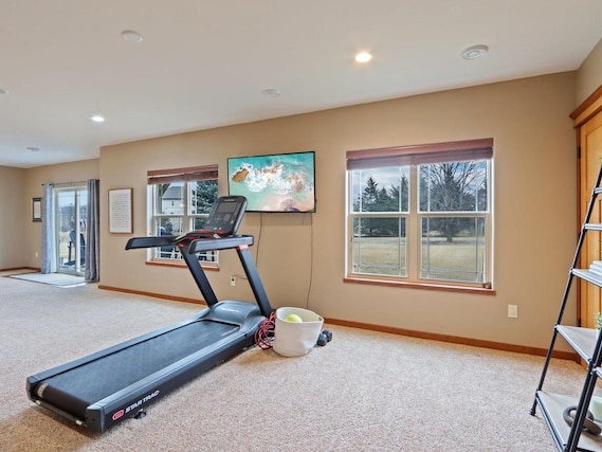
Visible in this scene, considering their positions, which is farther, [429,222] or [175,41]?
[429,222]

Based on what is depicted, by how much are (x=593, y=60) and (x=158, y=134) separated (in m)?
5.01

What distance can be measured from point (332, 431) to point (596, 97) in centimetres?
292

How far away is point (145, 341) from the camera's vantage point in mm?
2955

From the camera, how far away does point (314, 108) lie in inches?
154

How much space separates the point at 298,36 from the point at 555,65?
2177mm

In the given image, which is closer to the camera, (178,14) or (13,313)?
(178,14)

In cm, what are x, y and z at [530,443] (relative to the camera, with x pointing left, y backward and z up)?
(-125, -187, -118)

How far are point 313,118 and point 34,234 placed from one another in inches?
304

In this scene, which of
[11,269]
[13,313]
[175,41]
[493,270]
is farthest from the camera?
[11,269]

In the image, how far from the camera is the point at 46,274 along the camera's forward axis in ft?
23.9

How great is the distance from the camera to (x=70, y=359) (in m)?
2.90

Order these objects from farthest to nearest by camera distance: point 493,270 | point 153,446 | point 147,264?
1. point 147,264
2. point 493,270
3. point 153,446

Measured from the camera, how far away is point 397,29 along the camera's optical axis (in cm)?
233

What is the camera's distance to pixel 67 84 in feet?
10.4

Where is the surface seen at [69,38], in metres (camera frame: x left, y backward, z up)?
(1.63, -2.36, 1.32)

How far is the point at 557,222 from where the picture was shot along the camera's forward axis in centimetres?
301

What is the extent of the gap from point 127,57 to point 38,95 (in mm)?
1522

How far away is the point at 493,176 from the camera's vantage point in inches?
127

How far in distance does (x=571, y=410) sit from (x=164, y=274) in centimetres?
483

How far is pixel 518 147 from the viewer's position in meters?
3.12

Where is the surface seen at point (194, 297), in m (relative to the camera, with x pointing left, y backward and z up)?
(1.54, -4.86, -1.04)

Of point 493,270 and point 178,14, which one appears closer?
point 178,14
